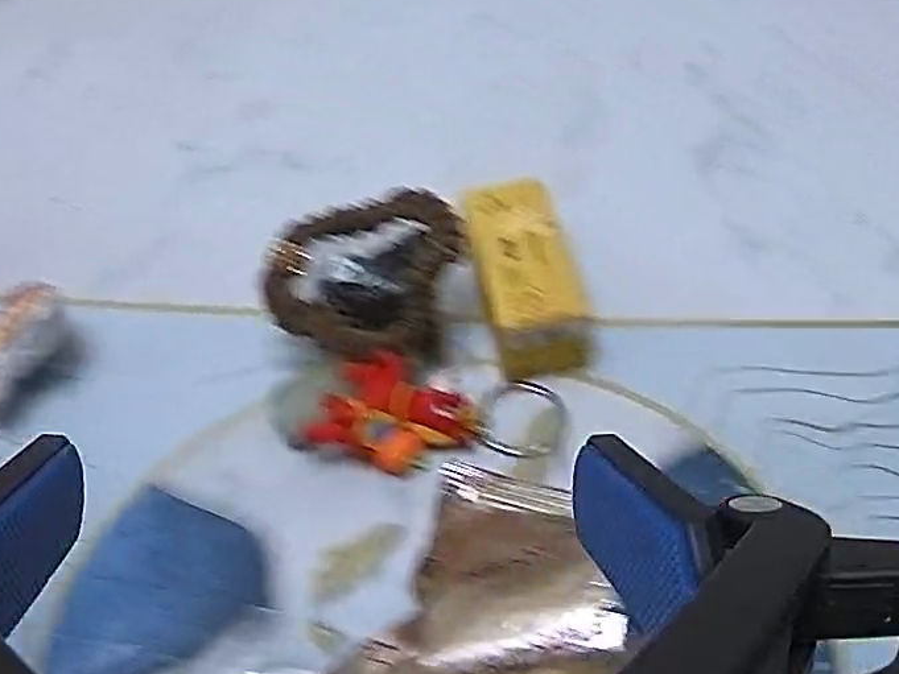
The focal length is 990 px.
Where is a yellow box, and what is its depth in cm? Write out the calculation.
Position in the image: (526, 275)
Opposite edges: (481, 291), (578, 267)
Apparent size = sqrt((578 - 481)^2 + (291 - 267)^2) = 100 px
True size ≈ 3.5 cm
Depth = focal length * true size / apparent size = 990 * 3.5 / 100 = 34.6 cm
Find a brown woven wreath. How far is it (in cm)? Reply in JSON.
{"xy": [367, 268], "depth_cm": 35.3}
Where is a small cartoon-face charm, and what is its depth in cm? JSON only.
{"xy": [17, 347], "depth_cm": 35.0}
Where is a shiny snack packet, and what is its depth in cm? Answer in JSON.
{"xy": [499, 624], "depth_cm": 23.4}
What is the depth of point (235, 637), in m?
0.284
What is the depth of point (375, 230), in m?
0.353
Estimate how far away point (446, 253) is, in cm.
33.4
